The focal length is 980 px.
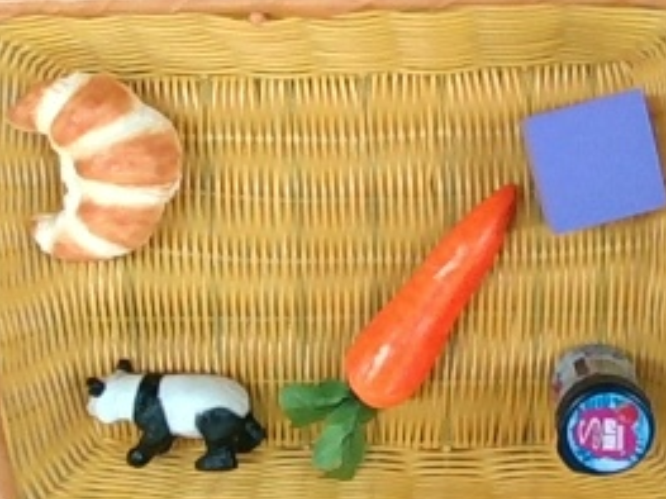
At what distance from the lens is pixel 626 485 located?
516mm

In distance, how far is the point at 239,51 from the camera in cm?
53.4

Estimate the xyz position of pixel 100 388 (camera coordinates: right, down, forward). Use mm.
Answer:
(-125, 77, 568)

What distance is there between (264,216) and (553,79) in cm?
17.9

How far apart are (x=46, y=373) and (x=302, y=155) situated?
18.5cm

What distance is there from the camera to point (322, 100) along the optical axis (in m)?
0.555

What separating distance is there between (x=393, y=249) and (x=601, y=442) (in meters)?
0.163

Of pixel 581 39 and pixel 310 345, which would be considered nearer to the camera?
pixel 581 39

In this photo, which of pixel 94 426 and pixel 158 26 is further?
pixel 94 426

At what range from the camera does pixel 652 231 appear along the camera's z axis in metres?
0.520

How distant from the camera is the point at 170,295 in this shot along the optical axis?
22.81 inches

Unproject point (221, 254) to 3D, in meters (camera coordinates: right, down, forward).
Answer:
(-0.060, 0.003, 0.573)

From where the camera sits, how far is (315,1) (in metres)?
0.491

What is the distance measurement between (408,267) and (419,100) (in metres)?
0.094

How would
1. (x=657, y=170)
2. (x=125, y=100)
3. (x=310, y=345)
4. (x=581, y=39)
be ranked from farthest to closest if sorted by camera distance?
(x=310, y=345), (x=125, y=100), (x=581, y=39), (x=657, y=170)

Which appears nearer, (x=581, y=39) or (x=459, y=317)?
(x=581, y=39)

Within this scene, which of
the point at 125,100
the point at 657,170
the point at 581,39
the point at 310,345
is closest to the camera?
the point at 657,170

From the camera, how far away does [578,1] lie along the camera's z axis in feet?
1.546

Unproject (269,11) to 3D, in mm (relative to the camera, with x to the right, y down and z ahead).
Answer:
(-30, -118, 499)

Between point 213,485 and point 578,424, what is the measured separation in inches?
8.19

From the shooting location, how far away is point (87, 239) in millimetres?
540

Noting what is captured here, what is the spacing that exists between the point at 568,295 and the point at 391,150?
12.8 centimetres

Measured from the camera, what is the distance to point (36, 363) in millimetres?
571
